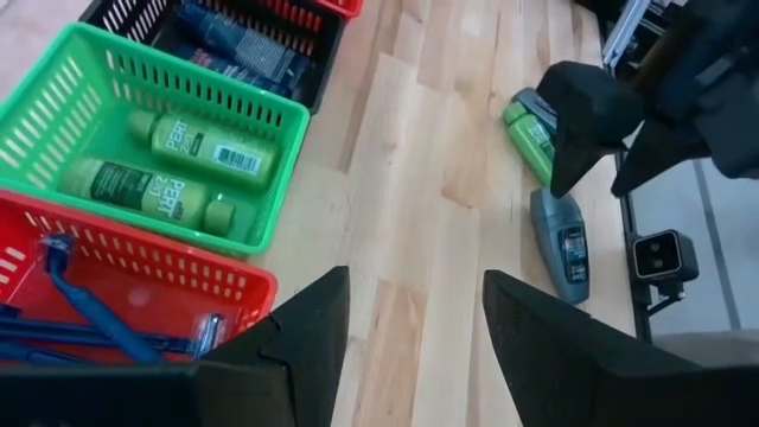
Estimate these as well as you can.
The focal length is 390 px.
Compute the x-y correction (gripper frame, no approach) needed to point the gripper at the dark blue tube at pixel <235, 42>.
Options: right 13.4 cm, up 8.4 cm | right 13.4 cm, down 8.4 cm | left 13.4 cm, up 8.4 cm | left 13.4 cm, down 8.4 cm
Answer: left 13.4 cm, up 8.4 cm
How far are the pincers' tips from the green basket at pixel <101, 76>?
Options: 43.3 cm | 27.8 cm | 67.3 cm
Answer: 27.8 cm
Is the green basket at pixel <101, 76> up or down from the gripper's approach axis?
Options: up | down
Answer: up
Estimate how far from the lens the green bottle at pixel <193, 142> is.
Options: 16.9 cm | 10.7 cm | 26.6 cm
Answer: 26.6 cm
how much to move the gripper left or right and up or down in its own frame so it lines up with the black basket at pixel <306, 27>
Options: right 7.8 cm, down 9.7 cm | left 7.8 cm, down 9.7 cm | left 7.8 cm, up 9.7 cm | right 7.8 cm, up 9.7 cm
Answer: left 7.8 cm, up 9.7 cm
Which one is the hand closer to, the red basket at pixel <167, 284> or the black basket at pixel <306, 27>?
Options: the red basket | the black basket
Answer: the red basket
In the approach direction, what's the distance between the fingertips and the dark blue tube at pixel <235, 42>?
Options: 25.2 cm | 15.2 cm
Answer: 25.2 cm
